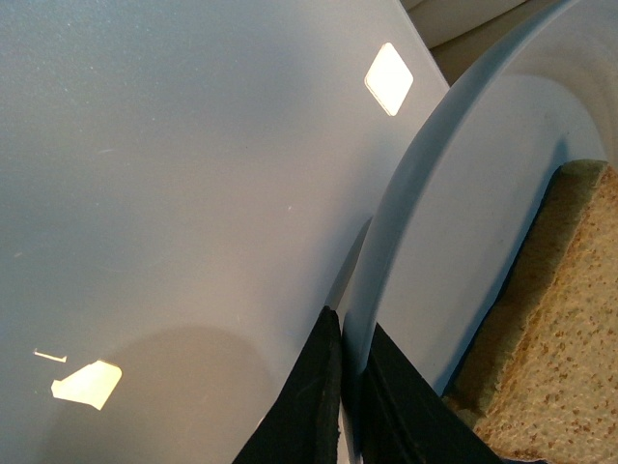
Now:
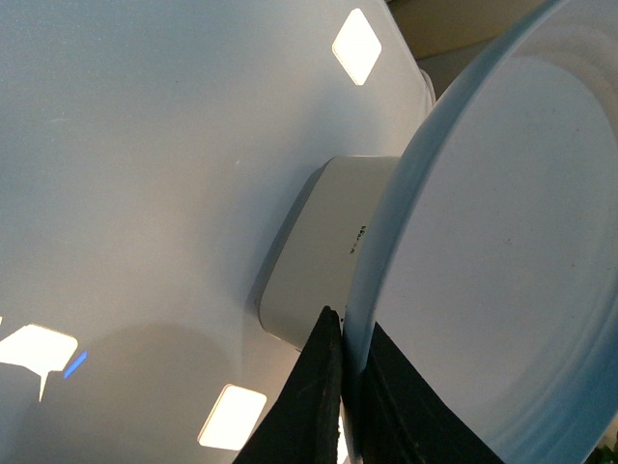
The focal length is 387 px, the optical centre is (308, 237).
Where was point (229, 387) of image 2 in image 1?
hidden
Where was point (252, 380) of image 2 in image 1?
hidden
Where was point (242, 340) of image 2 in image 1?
hidden
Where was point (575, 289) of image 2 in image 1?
out of view
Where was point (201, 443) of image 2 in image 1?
out of view
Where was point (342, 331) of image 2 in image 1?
on the gripper
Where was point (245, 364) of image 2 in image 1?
hidden
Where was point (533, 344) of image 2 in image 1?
out of view
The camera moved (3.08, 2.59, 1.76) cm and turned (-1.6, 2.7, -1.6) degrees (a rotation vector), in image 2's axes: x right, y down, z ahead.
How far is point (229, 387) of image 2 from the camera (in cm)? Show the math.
Match in image 1: hidden, so can't triangulate
Estimated depth ≈ 45.1 cm
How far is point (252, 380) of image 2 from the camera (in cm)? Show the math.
Match in image 1: hidden, so can't triangulate
Estimated depth ≈ 47.3 cm
